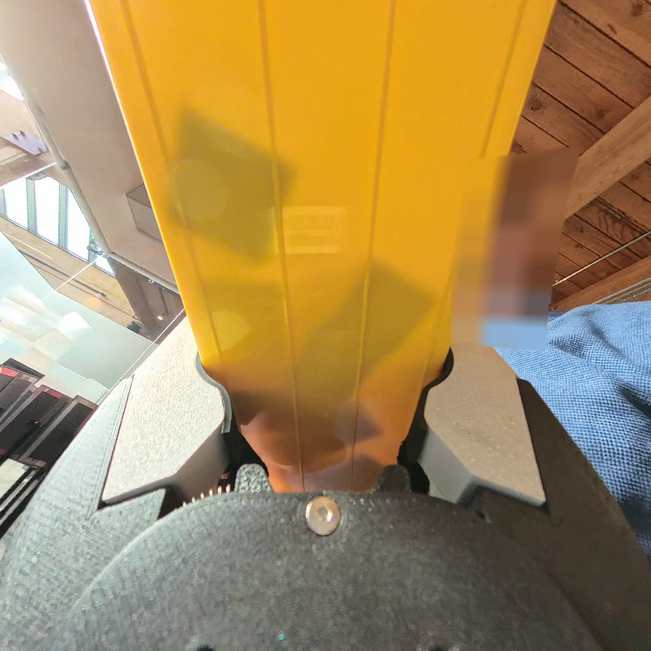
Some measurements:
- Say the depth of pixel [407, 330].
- About 8.0 cm.
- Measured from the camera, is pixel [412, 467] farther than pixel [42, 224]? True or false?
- False.
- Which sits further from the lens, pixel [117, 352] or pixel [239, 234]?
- Pixel [117, 352].
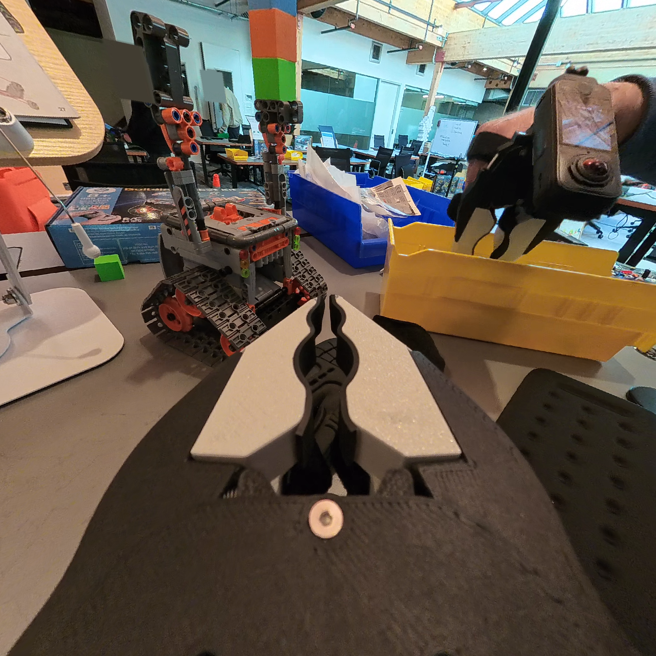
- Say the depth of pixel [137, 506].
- About 5.4 cm.
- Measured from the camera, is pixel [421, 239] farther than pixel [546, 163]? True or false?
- True.
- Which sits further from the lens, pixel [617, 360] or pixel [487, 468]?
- Pixel [617, 360].
